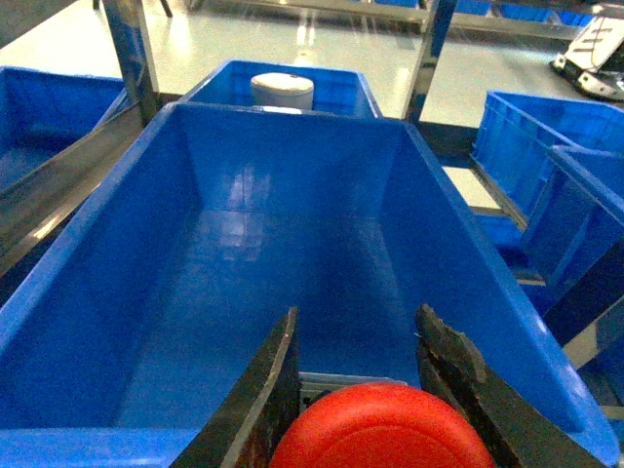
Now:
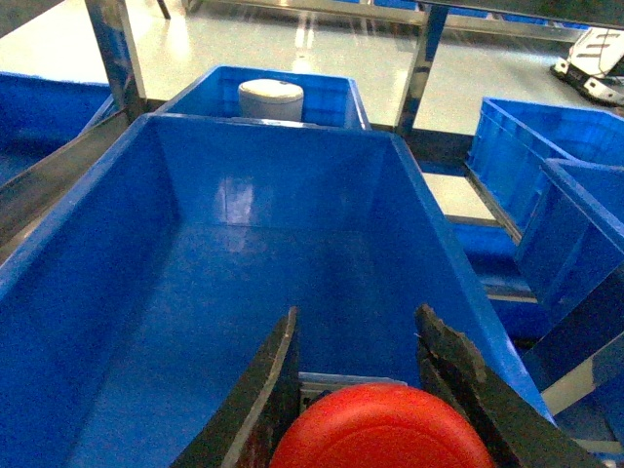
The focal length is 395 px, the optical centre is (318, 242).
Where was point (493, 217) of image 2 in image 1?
[498, 206]
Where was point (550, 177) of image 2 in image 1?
[556, 163]
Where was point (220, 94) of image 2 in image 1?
[233, 87]
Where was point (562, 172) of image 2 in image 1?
[567, 157]
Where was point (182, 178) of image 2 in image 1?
[204, 165]
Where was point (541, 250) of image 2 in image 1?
[547, 232]
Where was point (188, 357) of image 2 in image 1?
[218, 330]
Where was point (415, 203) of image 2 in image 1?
[431, 184]
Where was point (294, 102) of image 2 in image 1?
[305, 95]
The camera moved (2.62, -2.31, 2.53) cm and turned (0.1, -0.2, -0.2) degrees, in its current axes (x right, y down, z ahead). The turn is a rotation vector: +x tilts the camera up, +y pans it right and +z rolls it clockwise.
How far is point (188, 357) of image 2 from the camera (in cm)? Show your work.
In image 1: (218, 330)
Lens distortion: small
Without the rotation = (218, 330) rotated by (-0.1, 0.2, 0.2) degrees = (219, 330)
Parallax in x = 219 − 188 = 31 px
Pixels from centre = 219 − 318 = -99 px
Depth = (focal length × move right − pixels from centre × move ahead) / parallax = (395 × 2.62 − (-99) × 2.53) / 31 = (1034.9 − (-250.47)) / 31 = 1285.37 / 31 = 41.5 cm
